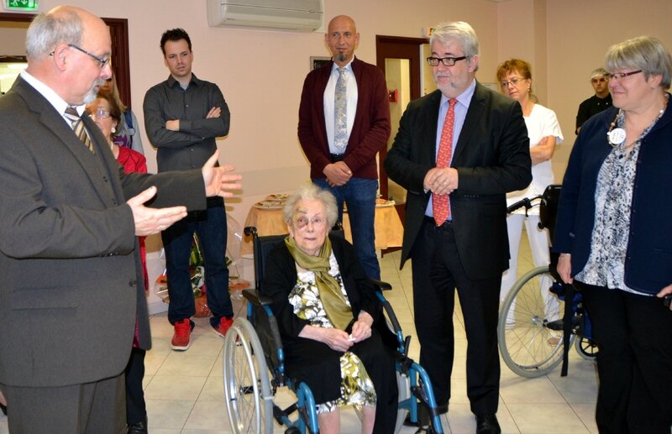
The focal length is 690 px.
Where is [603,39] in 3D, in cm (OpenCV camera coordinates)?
(296, -196, 757)

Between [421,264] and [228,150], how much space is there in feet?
9.69

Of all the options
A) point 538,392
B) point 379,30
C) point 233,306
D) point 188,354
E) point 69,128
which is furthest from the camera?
point 379,30

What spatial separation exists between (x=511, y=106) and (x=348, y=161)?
1.57 m

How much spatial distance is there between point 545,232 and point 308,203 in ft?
5.89

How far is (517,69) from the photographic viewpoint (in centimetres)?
406

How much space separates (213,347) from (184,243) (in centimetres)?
66

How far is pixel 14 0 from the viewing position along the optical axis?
4.46 metres

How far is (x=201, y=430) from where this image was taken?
3143 mm

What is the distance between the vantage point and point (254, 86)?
18.6ft

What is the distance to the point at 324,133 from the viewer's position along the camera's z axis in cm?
440

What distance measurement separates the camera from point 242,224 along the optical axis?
18.4 feet

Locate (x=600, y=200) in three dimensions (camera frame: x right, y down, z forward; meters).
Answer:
(0.95, -0.06, 2.47)

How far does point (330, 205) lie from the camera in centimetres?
297

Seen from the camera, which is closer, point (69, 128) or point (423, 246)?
point (69, 128)

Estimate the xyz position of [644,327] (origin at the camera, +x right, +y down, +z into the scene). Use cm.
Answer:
(108, 39, 239)

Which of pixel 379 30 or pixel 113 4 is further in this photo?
pixel 379 30

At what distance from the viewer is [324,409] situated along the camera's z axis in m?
2.54

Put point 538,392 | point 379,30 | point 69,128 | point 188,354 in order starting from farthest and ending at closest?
point 379,30 → point 188,354 → point 538,392 → point 69,128

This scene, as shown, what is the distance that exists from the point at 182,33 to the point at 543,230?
2.49 m

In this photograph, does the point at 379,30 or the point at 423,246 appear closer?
the point at 423,246

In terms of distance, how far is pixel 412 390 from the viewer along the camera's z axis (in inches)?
100

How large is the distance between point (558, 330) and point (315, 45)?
3.50 meters
